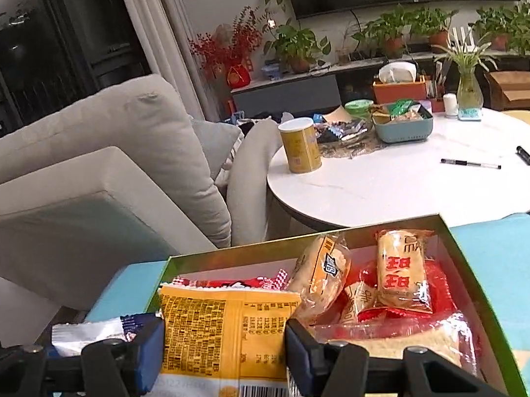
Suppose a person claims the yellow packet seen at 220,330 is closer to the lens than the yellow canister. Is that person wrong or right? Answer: right
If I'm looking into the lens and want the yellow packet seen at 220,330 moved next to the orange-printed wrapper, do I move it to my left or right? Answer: left
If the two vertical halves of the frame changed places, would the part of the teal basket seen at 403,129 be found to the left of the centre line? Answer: yes
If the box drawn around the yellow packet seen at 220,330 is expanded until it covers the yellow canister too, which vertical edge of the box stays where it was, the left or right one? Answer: left
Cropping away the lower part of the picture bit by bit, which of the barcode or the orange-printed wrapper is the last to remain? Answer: the orange-printed wrapper
